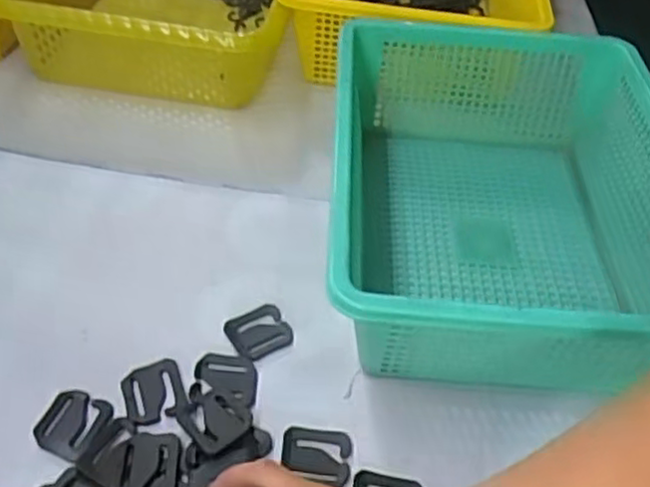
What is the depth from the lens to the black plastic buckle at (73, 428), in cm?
40.0
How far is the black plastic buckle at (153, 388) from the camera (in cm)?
41.7
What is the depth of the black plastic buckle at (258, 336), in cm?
45.6
